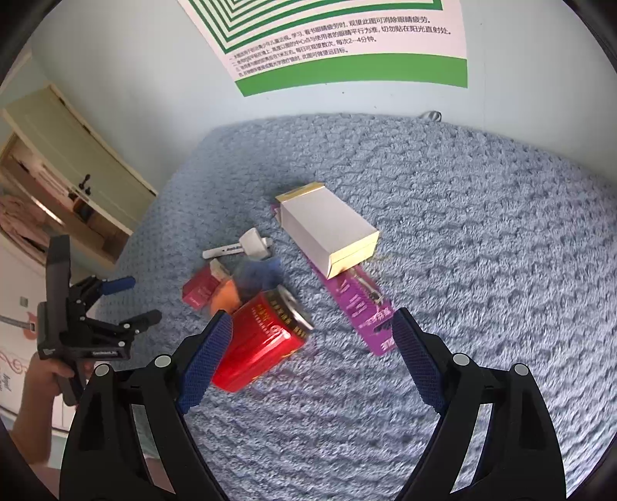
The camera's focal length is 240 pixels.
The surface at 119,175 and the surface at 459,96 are 204 cm apart.
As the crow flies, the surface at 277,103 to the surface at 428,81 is 33 cm.
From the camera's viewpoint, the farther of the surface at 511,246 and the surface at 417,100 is the surface at 417,100.
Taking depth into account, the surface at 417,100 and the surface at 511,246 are 27 cm apart.
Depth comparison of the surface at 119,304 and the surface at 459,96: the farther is the surface at 119,304.
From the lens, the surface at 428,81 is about 27 cm away.
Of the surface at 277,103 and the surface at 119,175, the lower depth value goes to the surface at 277,103.
